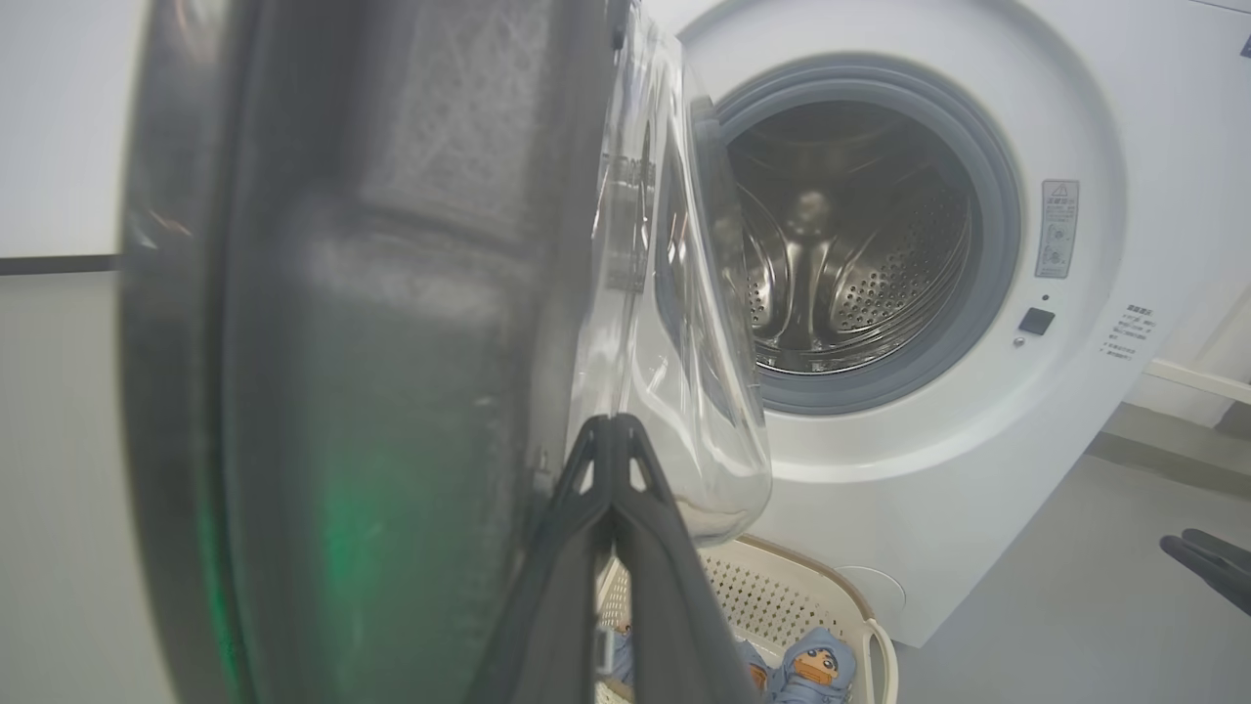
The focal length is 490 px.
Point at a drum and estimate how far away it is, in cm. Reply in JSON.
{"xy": [841, 264], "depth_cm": 48.1}
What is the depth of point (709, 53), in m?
0.367
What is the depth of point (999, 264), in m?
0.400
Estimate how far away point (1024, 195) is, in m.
0.374
